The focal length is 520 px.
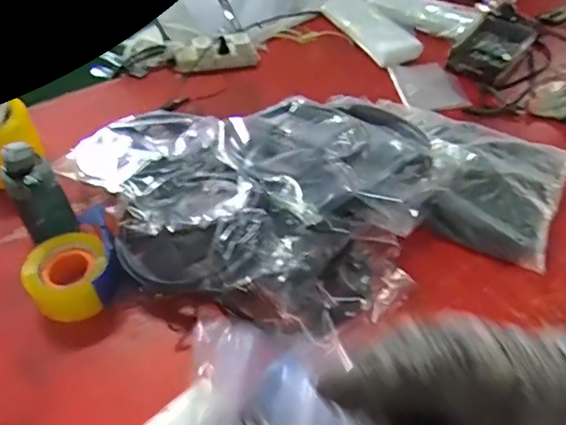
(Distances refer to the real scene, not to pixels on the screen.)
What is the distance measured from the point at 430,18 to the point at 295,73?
14.96 inches

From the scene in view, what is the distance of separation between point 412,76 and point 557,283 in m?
0.543

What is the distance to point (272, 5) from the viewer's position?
1381 millimetres

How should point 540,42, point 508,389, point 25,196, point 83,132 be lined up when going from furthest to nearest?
point 540,42 > point 83,132 > point 25,196 > point 508,389

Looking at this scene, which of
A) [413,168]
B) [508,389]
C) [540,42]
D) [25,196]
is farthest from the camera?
[540,42]

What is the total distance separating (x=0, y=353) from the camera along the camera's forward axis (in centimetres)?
69.8

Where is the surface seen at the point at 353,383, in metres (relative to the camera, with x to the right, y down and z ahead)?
(0.027, 0.065, 0.195)

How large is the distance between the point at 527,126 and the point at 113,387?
821 mm

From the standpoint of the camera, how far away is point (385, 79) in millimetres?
1109

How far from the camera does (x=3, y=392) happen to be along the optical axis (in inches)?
26.24

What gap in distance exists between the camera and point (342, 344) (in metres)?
0.693

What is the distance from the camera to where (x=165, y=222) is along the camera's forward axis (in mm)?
764

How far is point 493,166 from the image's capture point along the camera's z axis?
0.851m

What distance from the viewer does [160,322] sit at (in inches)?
28.48

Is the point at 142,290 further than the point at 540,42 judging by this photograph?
No

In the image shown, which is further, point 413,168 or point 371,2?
point 371,2

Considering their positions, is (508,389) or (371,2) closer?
(508,389)

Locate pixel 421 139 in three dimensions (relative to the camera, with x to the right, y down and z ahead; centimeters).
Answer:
(23.3, -12.3, 87.0)

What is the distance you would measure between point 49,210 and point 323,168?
15.77 inches

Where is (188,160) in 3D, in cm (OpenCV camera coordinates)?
(-15.4, -8.4, 83.6)

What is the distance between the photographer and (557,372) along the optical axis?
0.201 meters

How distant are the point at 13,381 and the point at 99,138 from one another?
44.9 centimetres

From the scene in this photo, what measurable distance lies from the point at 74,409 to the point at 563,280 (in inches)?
27.31
